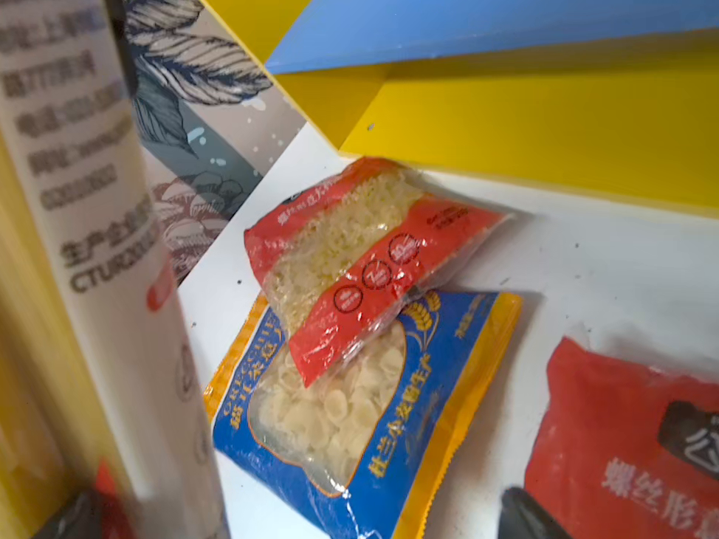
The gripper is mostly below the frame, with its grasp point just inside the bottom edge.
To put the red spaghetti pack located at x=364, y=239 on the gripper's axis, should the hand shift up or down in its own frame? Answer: down
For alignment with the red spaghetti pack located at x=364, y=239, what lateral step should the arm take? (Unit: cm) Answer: right 4.8
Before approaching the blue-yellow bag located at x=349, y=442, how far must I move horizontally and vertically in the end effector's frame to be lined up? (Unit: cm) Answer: right 3.0 / down 16.3
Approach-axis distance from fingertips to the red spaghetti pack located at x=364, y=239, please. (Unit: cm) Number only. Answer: 28.5
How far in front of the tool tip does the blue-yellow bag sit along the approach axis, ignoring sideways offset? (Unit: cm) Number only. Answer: 16.1
